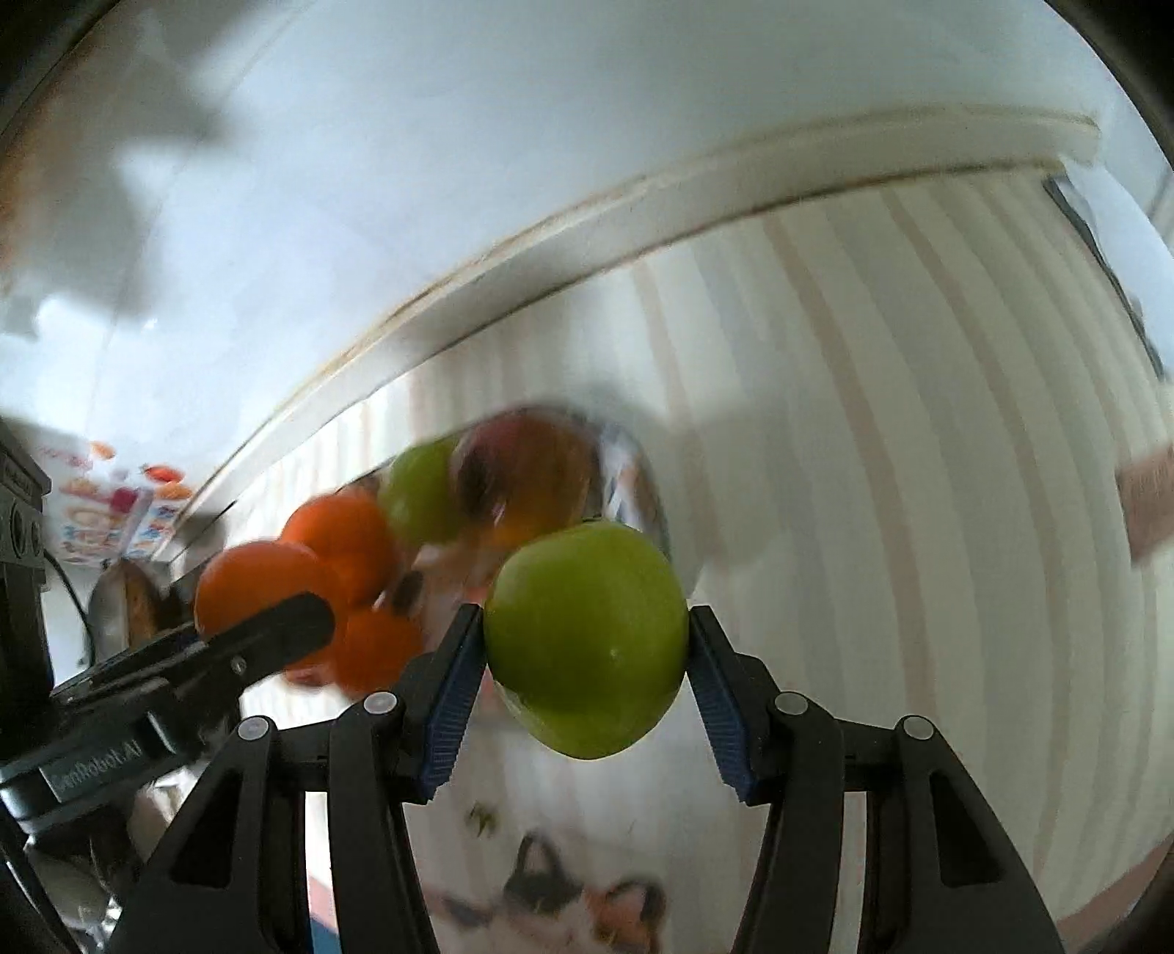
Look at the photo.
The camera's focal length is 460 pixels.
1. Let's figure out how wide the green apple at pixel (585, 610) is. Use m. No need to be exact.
0.05 m
